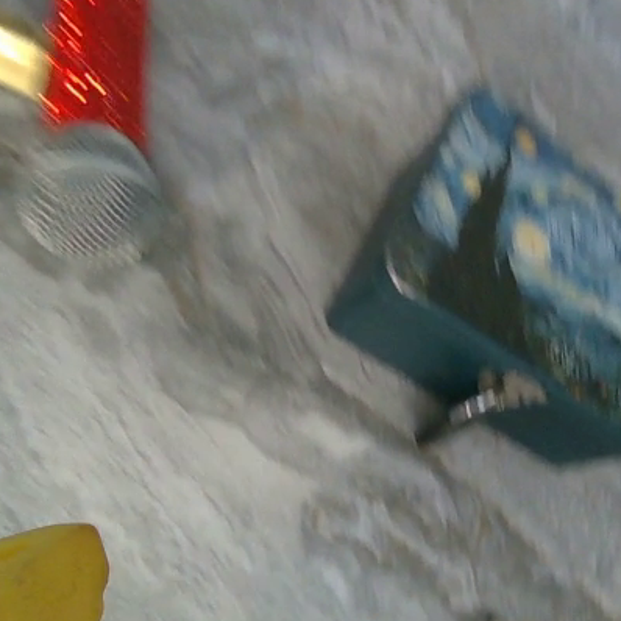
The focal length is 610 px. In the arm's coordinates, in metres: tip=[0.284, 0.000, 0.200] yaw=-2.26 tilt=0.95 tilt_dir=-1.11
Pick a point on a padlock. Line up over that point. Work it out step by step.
Padlock: at (478, 403)
Where the gripper would land: (179, 570)
Offset right in the image ≈ 0.116 m
Offset up in the image ≈ 0.073 m
Image right, in the arm's axes = (cos(yaw), sin(yaw)) = (cos(-2.26), sin(-2.26)) = (-0.636, -0.772)
Image up, in the arm's axes = (-sin(yaw), cos(yaw)) = (0.772, -0.636)
Move = offset right · image right + offset up · image up = 0.116 · (-0.636, -0.772) + 0.073 · (0.772, -0.636) = (-0.017, -0.136) m
Goal = tip + move = (0.284, 0.000) + (-0.017, -0.136) = (0.267, -0.136) m
Distance to move = √((-0.017)² + (-0.136)²) = 0.137 m
Lined up already (within 0.02 m)? 0.137 ≥ 0.02, so no
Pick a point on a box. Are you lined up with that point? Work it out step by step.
Box: at (532, 295)
Where the gripper would land: (179, 570)
Offset right in the image ≈ 0.125 m
Offset up in the image ≈ 0.116 m
Image right, in the arm's axes = (cos(yaw), sin(yaw)) = (cos(-2.26), sin(-2.26)) = (-0.636, -0.772)
Image up, in the arm's axes = (-sin(yaw), cos(yaw)) = (0.772, -0.636)
Move = offset right · image right + offset up · image up = 0.125 · (-0.636, -0.772) + 0.116 · (0.772, -0.636) = (0.010, -0.170) m
Goal = tip + move = (0.284, 0.000) + (0.010, -0.170) = (0.294, -0.170) m
Distance to move = √(0.010² + (-0.170)²) = 0.170 m
Lined up (within 0.02 m)? 0.170 ≥ 0.02, so no
